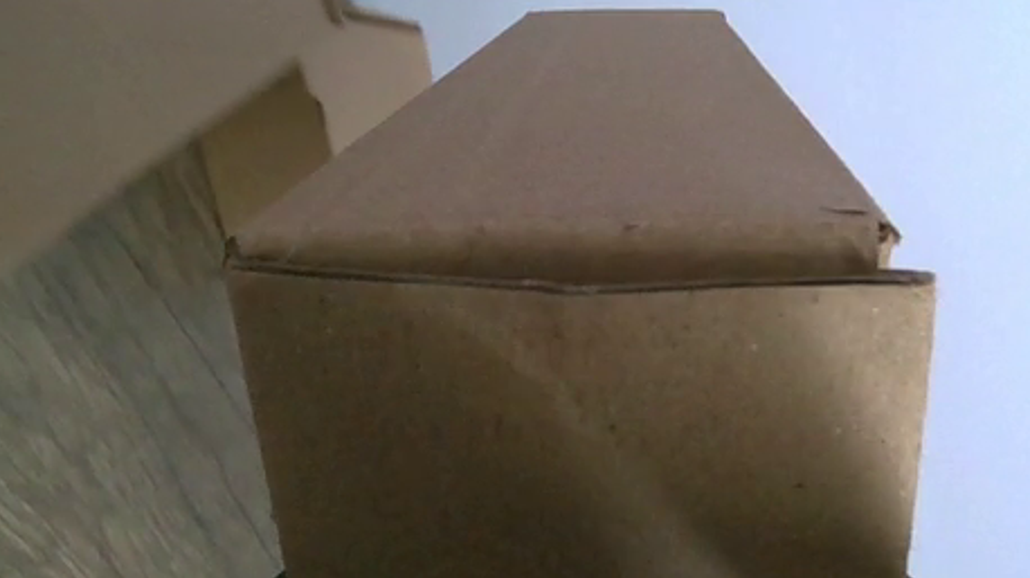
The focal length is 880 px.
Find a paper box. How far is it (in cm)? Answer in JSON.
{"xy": [588, 356], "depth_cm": 6.4}
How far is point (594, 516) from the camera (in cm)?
6.9
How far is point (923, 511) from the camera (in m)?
0.699
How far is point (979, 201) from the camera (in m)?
0.538
